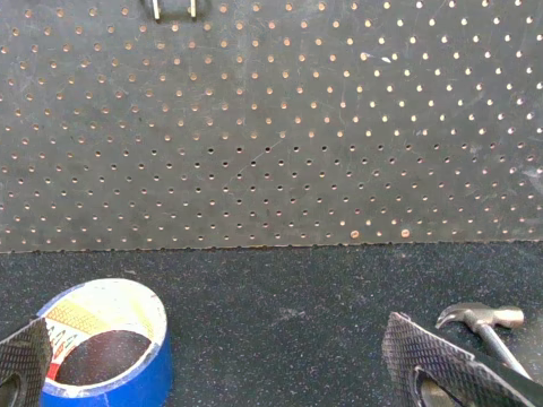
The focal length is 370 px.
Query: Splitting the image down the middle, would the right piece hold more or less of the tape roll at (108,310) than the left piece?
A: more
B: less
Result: B: less
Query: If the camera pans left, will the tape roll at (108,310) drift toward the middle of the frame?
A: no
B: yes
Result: B: yes
